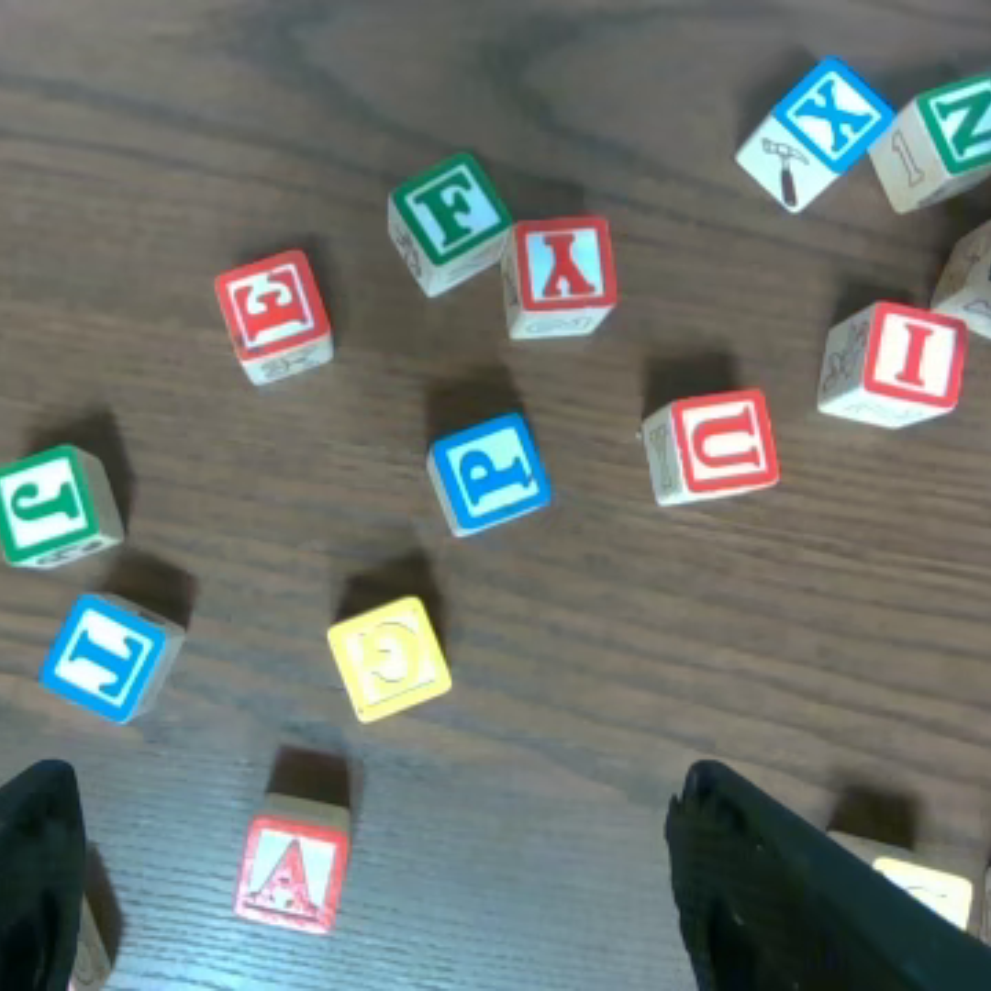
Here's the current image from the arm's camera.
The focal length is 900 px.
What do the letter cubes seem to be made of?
The letter cubes seem to be made of wood with painted faces.
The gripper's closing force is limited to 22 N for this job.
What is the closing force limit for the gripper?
The gripper's closing force limit is 22 N.
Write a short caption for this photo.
Colourful alphabet blocks lie scattered across a dark surface with a wood grain pattern.
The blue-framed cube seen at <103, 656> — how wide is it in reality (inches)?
1.3 inches.
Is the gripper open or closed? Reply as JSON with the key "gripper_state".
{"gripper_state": "open"}
